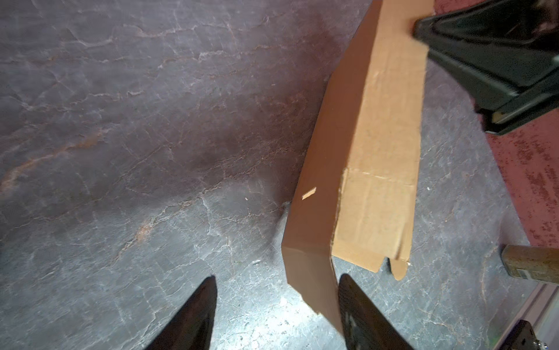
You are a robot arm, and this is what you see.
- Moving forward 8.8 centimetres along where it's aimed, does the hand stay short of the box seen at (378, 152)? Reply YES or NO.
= NO.
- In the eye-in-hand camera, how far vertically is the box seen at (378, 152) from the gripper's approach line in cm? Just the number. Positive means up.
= 4.5
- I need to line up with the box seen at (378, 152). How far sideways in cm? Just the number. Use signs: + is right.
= 6.3
